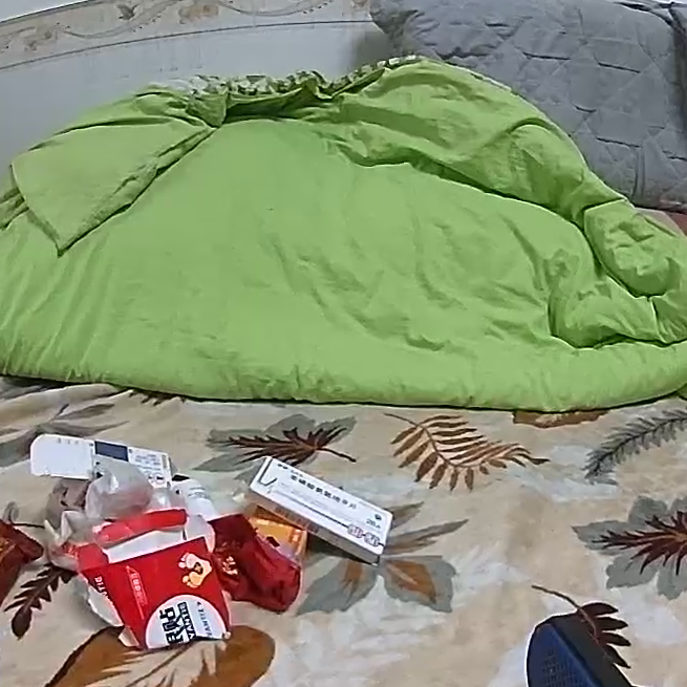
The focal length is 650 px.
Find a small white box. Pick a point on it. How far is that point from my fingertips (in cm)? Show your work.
Where the fingertips would meet: pixel (268, 609), depth ≈ 12.9 cm
Small white box: pixel (340, 518), depth ≈ 48.2 cm
Forward = object depth − fingertip depth = 48.2 − 12.9 = 35.3 cm
Right of the fingertips ≈ 5.7 cm
Down from the fingertips ≈ 2.9 cm
Distance = √(forward² + right² + down²) = √(35.3² + 5.7² + 2.9²) = 35.9 cm
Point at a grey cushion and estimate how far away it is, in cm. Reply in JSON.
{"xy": [643, 87], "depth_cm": 80.0}
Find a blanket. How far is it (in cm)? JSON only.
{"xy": [381, 234], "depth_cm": 79.7}
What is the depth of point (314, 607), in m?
0.43
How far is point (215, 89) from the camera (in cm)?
82.6
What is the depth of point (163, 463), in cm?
51.2
